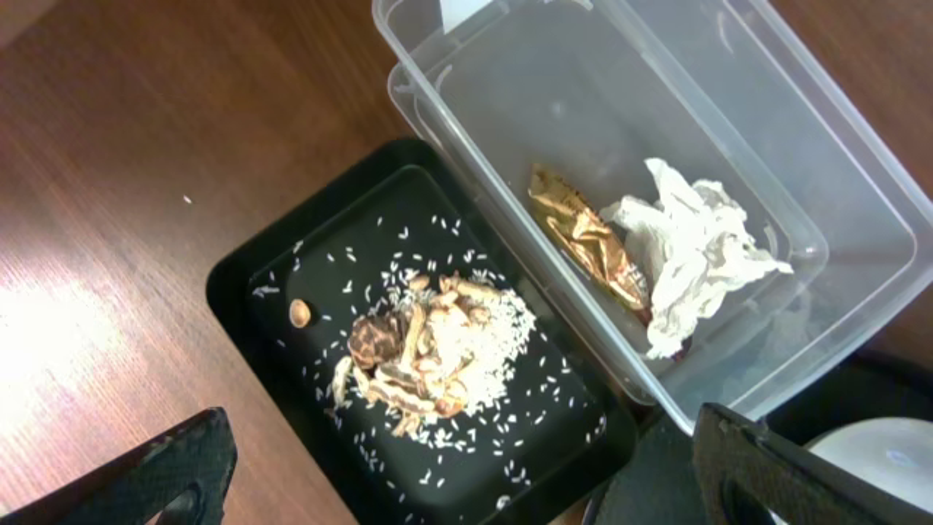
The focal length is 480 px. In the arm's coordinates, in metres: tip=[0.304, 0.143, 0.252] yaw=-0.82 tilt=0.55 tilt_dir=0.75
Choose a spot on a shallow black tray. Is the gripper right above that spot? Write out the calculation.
Shallow black tray: at (268, 285)
Where the gripper would land: (465, 343)
Offset right in the picture ≈ -0.149 m
Offset up in the picture ≈ 0.042 m
Picture right, in the arm's axes = (cos(yaw), sin(yaw)) = (cos(-0.82), sin(-0.82)) = (0.682, -0.731)
Picture up, in the arm's axes = (-sin(yaw), cos(yaw)) = (0.731, 0.682)
Move = offset right × picture right + offset up × picture up = -0.149 × (0.682, -0.731) + 0.042 × (0.731, 0.682) = (-0.071, 0.138) m
New position = tip + move = (0.304, 0.143) + (-0.071, 0.138) = (0.233, 0.281) m
Length of the move = √((-0.071)² + 0.138²) = 0.155 m
Lined up (within 0.02 m)? 0.155 ≥ 0.02, so no
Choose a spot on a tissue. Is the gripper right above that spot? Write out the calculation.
Tissue: at (700, 248)
Where the gripper would land: (465, 343)
Offset right in the picture ≈ 0.156 m
Offset up in the picture ≈ 0.066 m
Picture right, in the arm's axes = (cos(yaw), sin(yaw)) = (cos(-0.82), sin(-0.82)) = (0.682, -0.731)
Picture up, in the arm's axes = (-sin(yaw), cos(yaw)) = (0.731, 0.682)
Move = offset right × picture right + offset up × picture up = 0.156 × (0.682, -0.731) + 0.066 × (0.731, 0.682) = (0.155, -0.069) m
New position = tip + move = (0.304, 0.143) + (0.155, -0.069) = (0.459, 0.074) m
Length of the move = √(0.155² + (-0.069)²) = 0.170 m
Lined up (within 0.02 m)? 0.170 ≥ 0.02, so no
